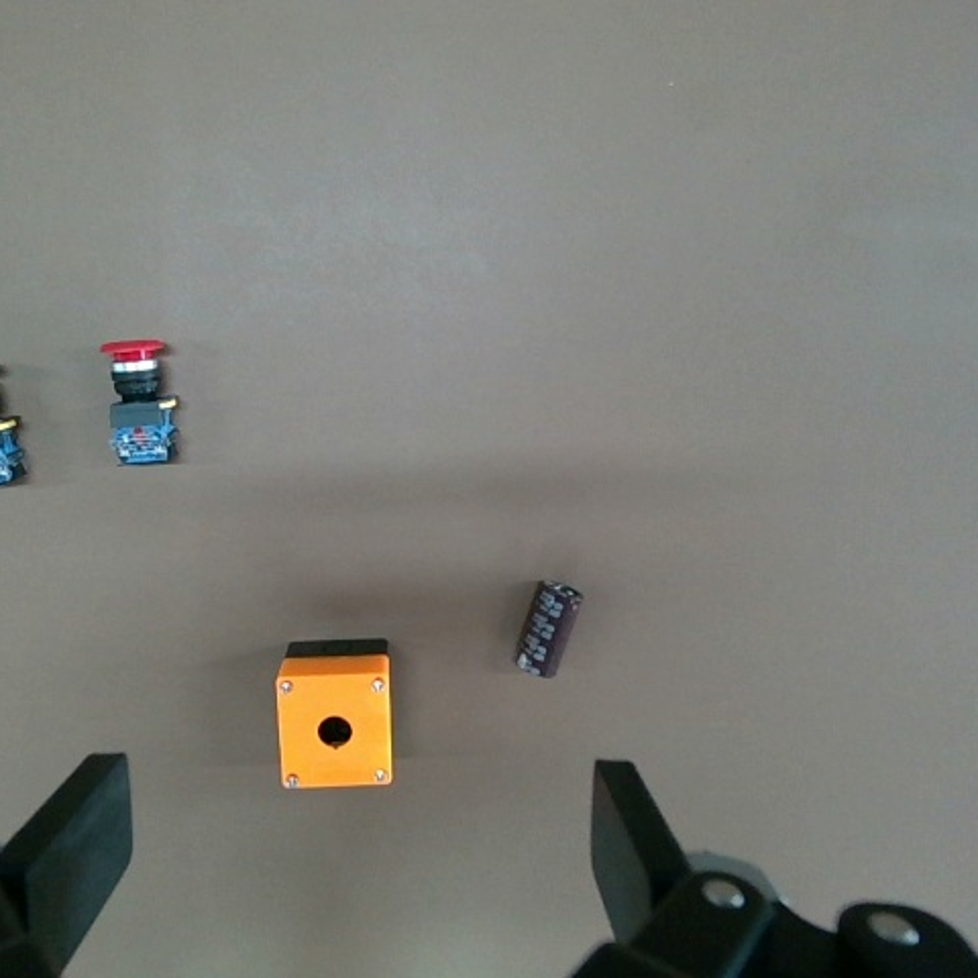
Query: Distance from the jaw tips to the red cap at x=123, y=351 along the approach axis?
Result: about 34.1 cm
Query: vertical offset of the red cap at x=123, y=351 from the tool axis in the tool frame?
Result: 10.9 cm up
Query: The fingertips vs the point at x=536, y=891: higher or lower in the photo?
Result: higher
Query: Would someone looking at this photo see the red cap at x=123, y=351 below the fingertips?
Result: no
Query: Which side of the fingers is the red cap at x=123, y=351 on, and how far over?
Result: 17.1 cm to the left
